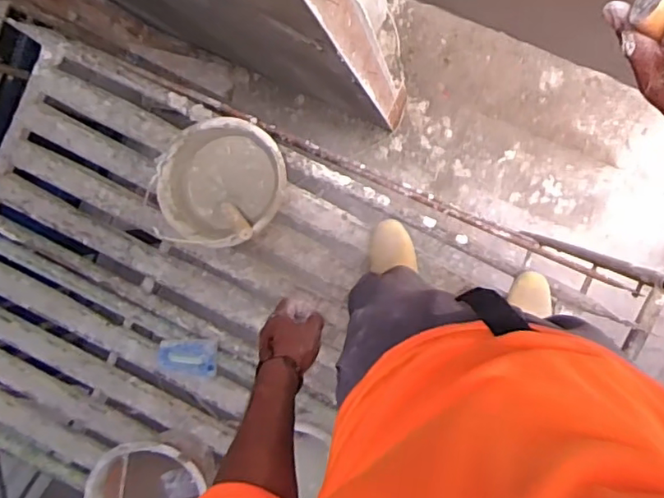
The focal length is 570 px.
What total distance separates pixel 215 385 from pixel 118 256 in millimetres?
433

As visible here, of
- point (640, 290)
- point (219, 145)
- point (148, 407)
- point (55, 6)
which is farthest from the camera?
point (55, 6)

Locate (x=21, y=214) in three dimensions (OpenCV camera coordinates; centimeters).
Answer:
(-81.6, -9.4, 156.3)

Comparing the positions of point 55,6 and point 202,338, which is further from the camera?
point 55,6

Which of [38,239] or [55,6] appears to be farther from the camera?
[55,6]

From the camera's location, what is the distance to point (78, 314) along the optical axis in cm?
159.9

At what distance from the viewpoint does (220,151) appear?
51.97 inches

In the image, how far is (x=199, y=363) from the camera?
4.980 ft

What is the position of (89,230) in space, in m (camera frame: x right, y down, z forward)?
(-0.640, -0.051, 1.562)

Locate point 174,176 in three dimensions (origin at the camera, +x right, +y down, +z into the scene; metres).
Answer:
(-0.351, -0.164, 1.299)

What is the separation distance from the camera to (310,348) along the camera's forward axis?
27.89 inches

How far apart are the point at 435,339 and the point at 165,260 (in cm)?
112.7

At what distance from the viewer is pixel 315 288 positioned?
4.771 feet

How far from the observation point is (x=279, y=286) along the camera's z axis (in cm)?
147.8

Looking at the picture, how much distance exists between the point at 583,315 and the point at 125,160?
1193mm

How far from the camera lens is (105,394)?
1644mm

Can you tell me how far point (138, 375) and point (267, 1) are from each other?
100.5 centimetres

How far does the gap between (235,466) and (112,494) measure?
41.22 inches

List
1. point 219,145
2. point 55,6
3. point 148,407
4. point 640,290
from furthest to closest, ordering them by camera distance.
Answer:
point 55,6
point 148,407
point 640,290
point 219,145

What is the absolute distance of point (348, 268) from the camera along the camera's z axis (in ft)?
4.724

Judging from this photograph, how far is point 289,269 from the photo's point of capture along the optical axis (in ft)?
4.816

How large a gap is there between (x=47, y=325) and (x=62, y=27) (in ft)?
2.822

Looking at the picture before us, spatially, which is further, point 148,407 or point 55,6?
point 55,6
